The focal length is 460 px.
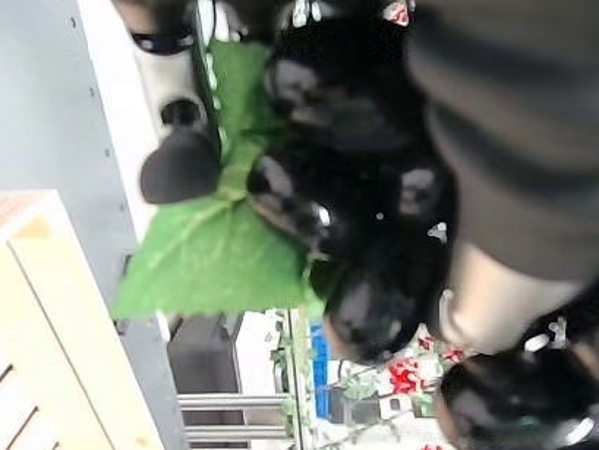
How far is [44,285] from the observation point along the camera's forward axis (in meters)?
0.425

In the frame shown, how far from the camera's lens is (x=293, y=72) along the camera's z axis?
0.284 ft

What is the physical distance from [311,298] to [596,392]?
7.1cm

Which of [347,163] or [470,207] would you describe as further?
[347,163]

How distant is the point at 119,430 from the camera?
1.632 feet

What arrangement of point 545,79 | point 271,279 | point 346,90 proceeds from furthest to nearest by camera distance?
point 271,279
point 346,90
point 545,79

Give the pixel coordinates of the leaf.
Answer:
[213,251]

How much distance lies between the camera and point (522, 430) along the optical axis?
0.084 meters

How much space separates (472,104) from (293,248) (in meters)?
0.084

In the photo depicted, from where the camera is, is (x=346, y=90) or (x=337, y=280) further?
(x=337, y=280)

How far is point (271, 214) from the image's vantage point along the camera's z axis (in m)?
0.096

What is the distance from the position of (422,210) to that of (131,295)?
91 mm

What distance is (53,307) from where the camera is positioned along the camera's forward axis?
1.423 feet

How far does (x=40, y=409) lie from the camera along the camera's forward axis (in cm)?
49.3

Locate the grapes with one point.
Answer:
(352, 198)

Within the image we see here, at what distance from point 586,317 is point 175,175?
0.322ft

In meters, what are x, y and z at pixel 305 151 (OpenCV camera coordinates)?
(0.001, -0.014, 0.093)

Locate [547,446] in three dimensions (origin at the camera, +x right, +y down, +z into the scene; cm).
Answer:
(5.1, 4.5, 8.6)

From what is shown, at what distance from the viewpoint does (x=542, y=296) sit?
0.217 feet
